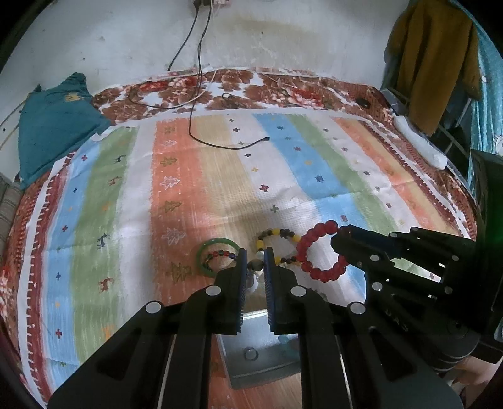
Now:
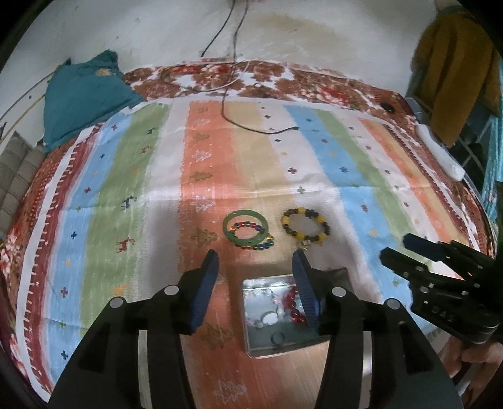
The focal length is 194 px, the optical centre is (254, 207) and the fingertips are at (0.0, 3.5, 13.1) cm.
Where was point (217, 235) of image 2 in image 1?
[191, 268]
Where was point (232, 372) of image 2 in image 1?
[224, 399]
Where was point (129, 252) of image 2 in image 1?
[111, 292]
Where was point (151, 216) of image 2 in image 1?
[126, 254]
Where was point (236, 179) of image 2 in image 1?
[206, 205]
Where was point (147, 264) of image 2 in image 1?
[129, 303]
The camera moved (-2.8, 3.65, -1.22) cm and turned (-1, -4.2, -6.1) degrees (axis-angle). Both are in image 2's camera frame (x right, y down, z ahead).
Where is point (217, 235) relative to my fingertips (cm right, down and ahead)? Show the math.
In image 1: (191, 268)
Lens distortion: too large to triangulate
Depth by eye: about 30.0 cm
Right of the camera: about -5.9 cm
Down from the camera: about 4.3 cm
From the fingertips = (right, down, depth) - fingertips = (-5.9, 4.3, 30.0) - (0.0, 3.5, 13.1) = (-5.9, 0.8, 16.9) cm
If I closed now, would that point be between the fingertips? no
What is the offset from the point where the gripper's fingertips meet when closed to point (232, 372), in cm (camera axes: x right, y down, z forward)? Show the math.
In image 1: (224, 399)
Lens distortion: too large to triangulate
Depth by eye: about 18.1 cm
Right of the camera: about -2.8 cm
Down from the camera: about 21.3 cm
From the fingertips = (right, down, depth) - fingertips = (-2.8, 21.3, 18.1) - (0.0, 3.5, 13.1) = (-2.8, 17.8, 5.0) cm
If I closed now, would that point be between the fingertips? no
